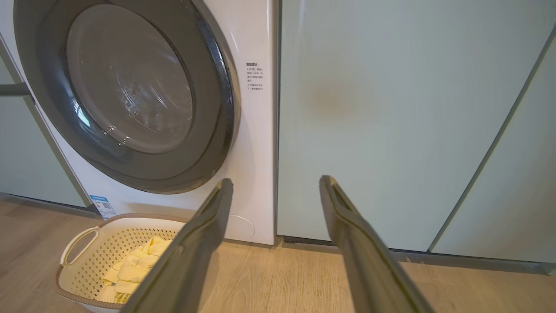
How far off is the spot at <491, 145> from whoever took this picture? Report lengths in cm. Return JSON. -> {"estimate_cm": 38.7}
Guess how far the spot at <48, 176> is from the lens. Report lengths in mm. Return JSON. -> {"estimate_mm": 635}
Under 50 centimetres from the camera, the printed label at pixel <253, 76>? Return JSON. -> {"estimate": true}
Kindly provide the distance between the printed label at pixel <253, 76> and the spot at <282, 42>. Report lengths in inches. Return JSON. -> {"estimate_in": 3.0}
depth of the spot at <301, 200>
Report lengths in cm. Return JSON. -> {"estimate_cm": 52.1}
